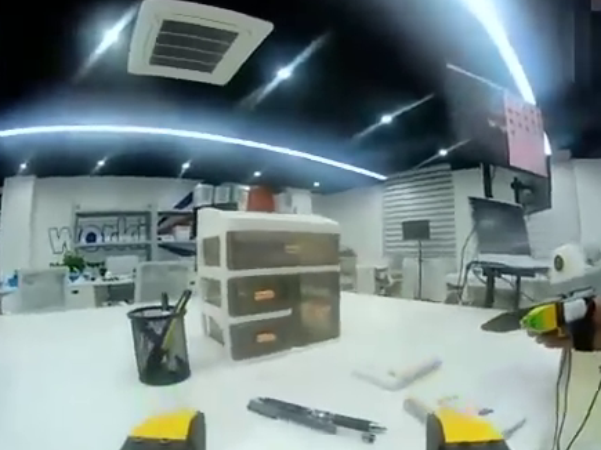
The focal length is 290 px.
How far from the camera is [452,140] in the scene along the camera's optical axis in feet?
13.320

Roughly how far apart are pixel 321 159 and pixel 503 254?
170.97 inches

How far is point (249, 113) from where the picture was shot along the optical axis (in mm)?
3532

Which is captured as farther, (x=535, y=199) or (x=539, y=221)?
(x=539, y=221)

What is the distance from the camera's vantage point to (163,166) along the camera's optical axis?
4.911m

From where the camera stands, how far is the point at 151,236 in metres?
4.650

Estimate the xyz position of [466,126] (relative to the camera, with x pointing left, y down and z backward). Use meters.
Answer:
(-0.546, -0.360, -0.837)

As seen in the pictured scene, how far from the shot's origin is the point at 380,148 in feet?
15.275

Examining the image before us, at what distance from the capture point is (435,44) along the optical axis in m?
2.106

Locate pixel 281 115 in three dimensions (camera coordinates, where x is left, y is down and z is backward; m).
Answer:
(0.261, -1.444, -3.626)

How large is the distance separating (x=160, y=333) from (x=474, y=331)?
0.598m

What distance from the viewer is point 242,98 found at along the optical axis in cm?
315.9

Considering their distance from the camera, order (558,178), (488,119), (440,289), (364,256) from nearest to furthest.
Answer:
(488,119) < (558,178) < (440,289) < (364,256)

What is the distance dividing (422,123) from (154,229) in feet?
15.064

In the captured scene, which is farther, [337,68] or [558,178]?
[558,178]

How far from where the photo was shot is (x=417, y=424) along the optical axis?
0.712 feet

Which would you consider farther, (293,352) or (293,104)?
(293,104)

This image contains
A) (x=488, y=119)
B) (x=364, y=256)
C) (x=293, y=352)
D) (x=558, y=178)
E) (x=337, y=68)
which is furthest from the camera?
(x=364, y=256)

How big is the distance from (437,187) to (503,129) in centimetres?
453.0

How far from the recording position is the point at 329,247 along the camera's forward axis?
0.528 metres

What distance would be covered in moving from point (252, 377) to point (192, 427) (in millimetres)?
309

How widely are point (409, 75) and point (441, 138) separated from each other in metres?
1.781

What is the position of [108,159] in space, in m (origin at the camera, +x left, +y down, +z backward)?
(3.271, -1.274, -4.153)
